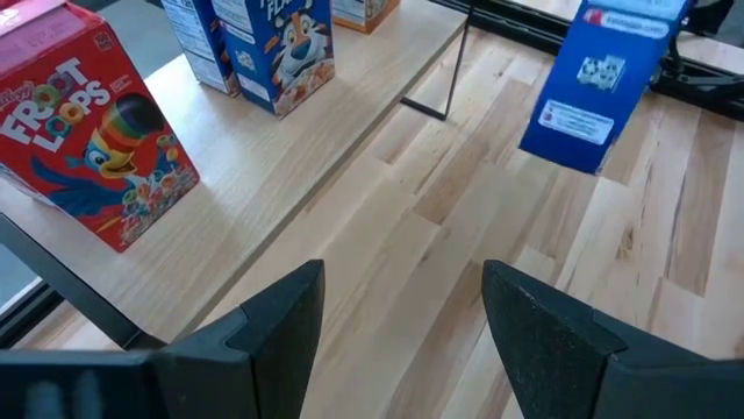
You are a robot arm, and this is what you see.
The red box at (94,157) lies roughly nineteen centimetres from the fingertips.
Measured sideways from the fingers, the position of the blue box at (274,29) is eight centimetres left.
